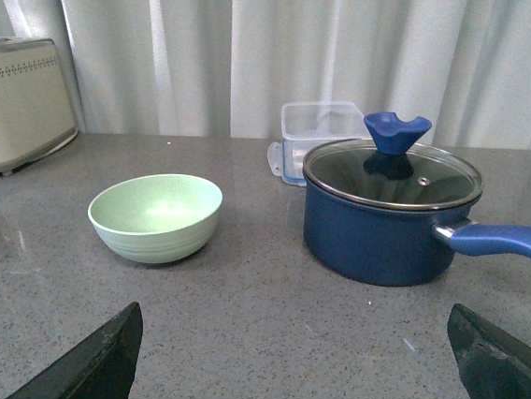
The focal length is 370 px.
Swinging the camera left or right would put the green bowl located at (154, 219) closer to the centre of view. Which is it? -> left
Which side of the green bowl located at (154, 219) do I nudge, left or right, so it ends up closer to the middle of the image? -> left
